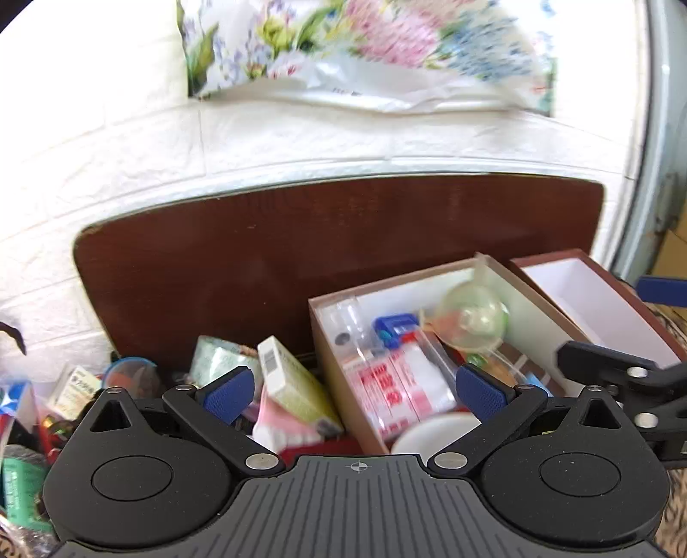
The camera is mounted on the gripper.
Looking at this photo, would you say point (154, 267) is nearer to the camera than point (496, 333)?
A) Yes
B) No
A
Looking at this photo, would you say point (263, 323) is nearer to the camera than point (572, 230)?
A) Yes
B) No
A
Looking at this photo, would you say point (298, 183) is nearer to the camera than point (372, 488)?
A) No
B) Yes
A
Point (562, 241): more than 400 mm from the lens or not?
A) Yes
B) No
A
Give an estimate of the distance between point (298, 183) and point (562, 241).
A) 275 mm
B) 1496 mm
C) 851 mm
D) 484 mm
D
